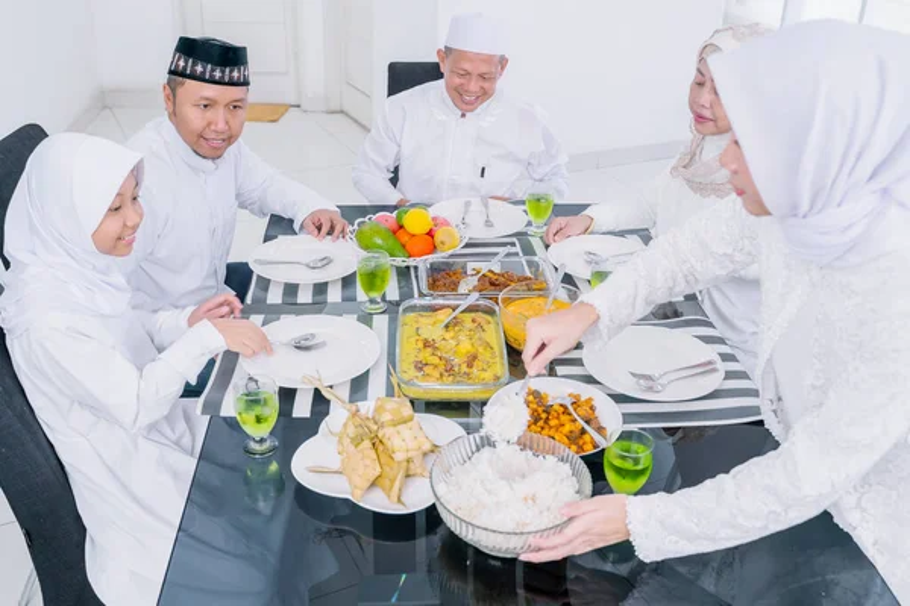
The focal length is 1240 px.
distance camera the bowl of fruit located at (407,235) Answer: About 252 cm from the camera.
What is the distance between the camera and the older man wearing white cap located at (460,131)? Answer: It's about 318 cm away.
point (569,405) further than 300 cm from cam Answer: No.
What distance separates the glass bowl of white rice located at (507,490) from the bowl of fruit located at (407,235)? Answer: ~90 cm
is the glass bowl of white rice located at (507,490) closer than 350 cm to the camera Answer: Yes.
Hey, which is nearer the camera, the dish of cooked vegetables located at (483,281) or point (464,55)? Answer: Looks like the dish of cooked vegetables located at (483,281).
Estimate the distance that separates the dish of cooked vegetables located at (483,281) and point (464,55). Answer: My estimate is 83 cm.
